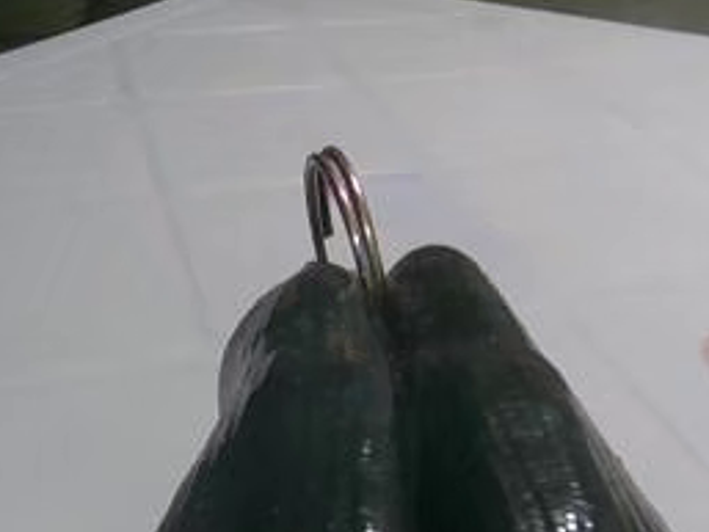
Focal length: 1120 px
[request] Does the surface at x=249, y=398 lie farther from the camera than the surface at x=263, y=97?
[reply] no
[request] Out of the surface at x=649, y=315 and the surface at x=522, y=155, which is closer in? Use a full sentence.
[reply] Measured from the camera, the closer of the surface at x=649, y=315 and the surface at x=522, y=155 is the surface at x=649, y=315.
[request] What's the additional depth of the surface at x=277, y=128 compared with the surface at x=445, y=428, in cm? Use a full sentence.
[reply] Seen from the camera, the surface at x=277, y=128 lies further off than the surface at x=445, y=428 by about 41.1 cm.
[request] I'm checking: the surface at x=500, y=359 further than 6 cm from the camera?
[reply] yes
[request] What's the length of the vector from the surface at x=263, y=97 to the surface at x=522, y=155, in cm? Use a full sentence.
[reply] The actual distance between the surface at x=263, y=97 and the surface at x=522, y=155 is close to 12.6 cm.
[request] So how far is the surface at x=649, y=315 from the surface at x=445, y=428, in cm? Use a full sentence.
[reply] As the crow flies, the surface at x=649, y=315 to the surface at x=445, y=428 is 29.3 cm.
